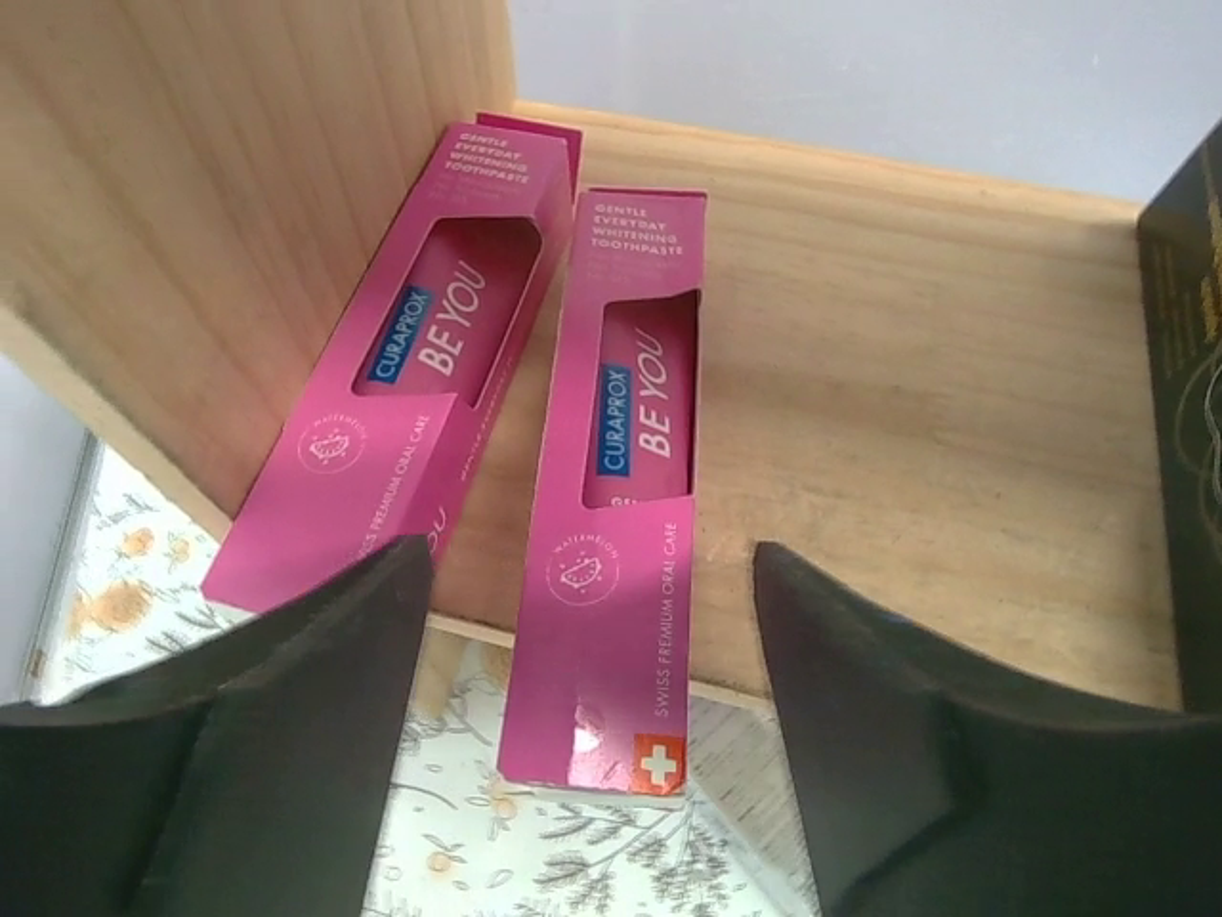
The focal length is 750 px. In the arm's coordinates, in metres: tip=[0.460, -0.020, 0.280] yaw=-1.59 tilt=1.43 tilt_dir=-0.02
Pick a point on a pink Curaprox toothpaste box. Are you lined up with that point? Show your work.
Pink Curaprox toothpaste box: at (379, 447)
Going straight down, the gripper lands at: (589, 570)
Gap right in the picture ≈ -0.048 m
Gap up in the picture ≈ 0.030 m
Picture right, in the arm's axes = (cos(yaw), sin(yaw)) = (cos(-1.59), sin(-1.59)) = (-0.019, -1.000)
Picture up, in the arm's axes = (-sin(yaw), cos(yaw)) = (1.000, -0.019)
Move = gap right · picture right + gap up · picture up = -0.048 · (-0.019, -1.000) + 0.030 · (1.000, -0.019) = (0.031, 0.047) m
Goal = tip + move = (0.460, -0.020) + (0.031, 0.047) = (0.491, 0.027) m
Length of the move = √(0.031² + 0.047²) = 0.056 m
Lined up (within 0.02 m)? 0.056 ≥ 0.02, so no
